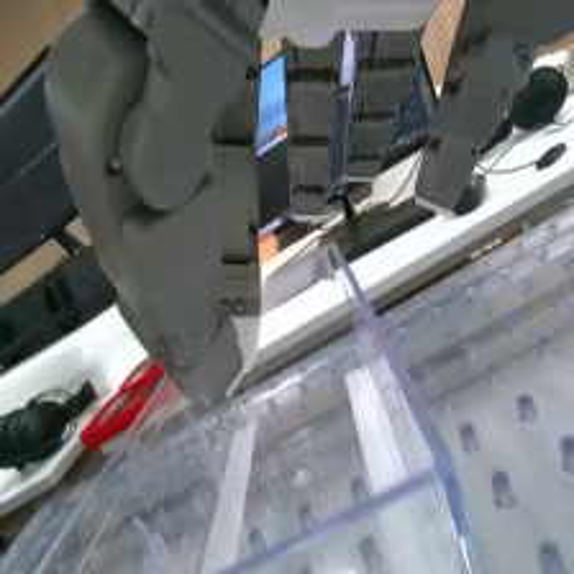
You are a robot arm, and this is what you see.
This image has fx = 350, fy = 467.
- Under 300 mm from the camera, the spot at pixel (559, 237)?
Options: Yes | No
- Yes
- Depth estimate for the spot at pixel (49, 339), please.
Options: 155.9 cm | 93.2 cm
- 93.2 cm
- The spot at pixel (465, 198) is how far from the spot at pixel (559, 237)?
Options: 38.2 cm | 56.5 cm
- 38.2 cm
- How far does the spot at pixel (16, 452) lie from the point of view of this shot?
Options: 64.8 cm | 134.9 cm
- 64.8 cm
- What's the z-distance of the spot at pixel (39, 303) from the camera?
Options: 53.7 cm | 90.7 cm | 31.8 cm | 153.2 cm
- 90.7 cm
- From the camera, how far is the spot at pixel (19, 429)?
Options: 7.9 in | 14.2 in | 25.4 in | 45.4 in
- 25.4 in
